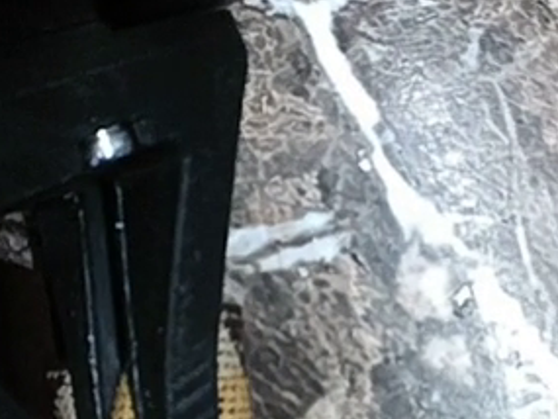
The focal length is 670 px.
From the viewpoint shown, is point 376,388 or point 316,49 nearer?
point 376,388

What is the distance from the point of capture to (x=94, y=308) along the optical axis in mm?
88

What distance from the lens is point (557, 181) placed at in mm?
128

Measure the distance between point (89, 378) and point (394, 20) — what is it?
0.096m

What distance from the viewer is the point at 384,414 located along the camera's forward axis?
0.376 feet

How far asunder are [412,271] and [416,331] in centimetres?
1.1

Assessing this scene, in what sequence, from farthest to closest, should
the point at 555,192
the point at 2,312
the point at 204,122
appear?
the point at 555,192, the point at 2,312, the point at 204,122

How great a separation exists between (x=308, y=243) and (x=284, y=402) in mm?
29

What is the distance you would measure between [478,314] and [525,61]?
0.056 m

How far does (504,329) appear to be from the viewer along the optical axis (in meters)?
0.119

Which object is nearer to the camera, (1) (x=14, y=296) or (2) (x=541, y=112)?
(1) (x=14, y=296)

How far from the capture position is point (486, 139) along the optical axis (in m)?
0.130

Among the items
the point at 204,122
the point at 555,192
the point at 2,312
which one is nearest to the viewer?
the point at 204,122

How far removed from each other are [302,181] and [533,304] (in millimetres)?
50

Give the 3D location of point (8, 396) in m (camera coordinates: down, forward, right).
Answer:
(0.019, 0.066, -0.029)

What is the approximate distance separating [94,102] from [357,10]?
0.084 m

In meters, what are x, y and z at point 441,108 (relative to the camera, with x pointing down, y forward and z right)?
(-0.021, 0.132, 0.033)

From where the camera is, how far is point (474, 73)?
0.442 ft

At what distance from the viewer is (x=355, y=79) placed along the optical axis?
0.134 metres

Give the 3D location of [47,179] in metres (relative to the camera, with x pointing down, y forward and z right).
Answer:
(-0.003, 0.066, -0.024)

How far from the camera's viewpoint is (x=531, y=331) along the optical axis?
0.119m

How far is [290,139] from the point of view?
130 millimetres

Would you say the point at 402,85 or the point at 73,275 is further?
the point at 402,85
